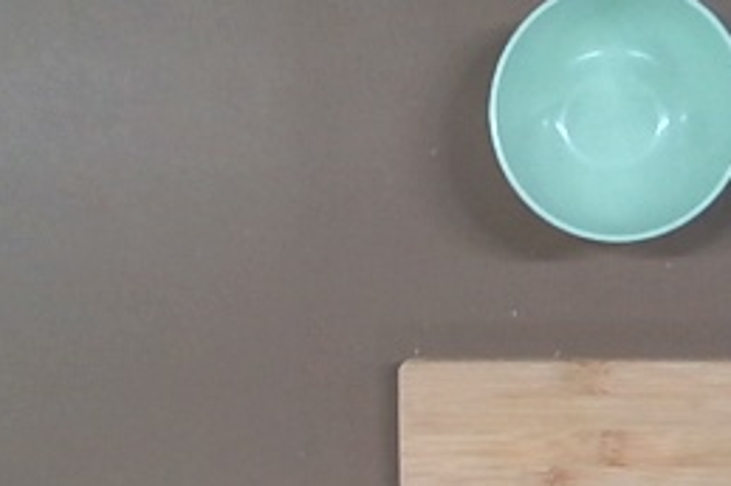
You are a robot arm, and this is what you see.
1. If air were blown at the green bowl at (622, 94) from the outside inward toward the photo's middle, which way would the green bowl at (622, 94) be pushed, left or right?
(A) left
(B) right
(A) left
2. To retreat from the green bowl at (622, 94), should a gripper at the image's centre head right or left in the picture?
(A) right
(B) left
(B) left
